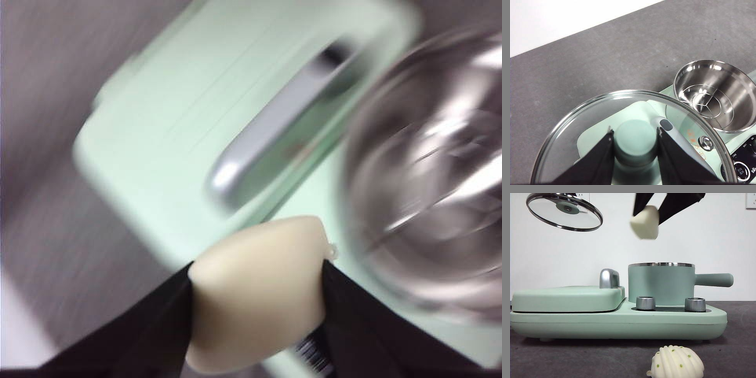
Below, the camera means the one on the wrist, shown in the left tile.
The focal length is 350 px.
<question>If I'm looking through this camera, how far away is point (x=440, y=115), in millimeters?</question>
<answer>The depth is 223 millimeters.</answer>
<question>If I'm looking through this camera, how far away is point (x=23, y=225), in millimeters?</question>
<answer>The depth is 379 millimeters.</answer>
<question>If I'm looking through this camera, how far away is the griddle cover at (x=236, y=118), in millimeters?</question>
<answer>The depth is 272 millimeters.</answer>
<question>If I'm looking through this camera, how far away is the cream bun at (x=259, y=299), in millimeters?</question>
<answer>The depth is 100 millimeters.</answer>
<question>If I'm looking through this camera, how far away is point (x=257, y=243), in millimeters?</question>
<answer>The depth is 105 millimeters.</answer>
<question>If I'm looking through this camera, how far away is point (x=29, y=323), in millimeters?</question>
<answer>The depth is 348 millimeters.</answer>
